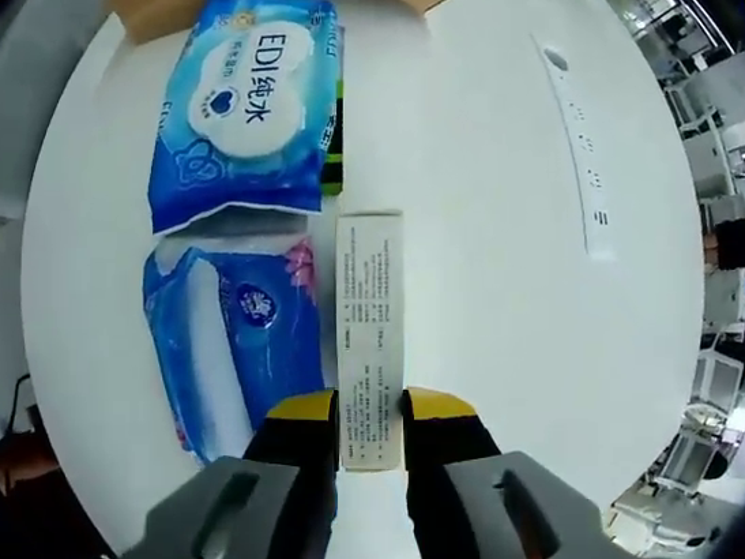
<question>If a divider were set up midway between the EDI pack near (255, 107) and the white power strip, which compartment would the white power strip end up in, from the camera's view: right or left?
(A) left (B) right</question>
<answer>(B)</answer>
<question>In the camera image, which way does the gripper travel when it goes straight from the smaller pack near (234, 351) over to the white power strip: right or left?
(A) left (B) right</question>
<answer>(B)</answer>
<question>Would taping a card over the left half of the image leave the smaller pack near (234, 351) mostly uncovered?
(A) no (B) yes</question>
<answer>(A)</answer>
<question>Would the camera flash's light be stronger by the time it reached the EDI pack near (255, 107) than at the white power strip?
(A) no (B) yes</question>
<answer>(B)</answer>
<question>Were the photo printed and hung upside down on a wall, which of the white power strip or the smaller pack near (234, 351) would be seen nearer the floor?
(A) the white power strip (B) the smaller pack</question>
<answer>(A)</answer>
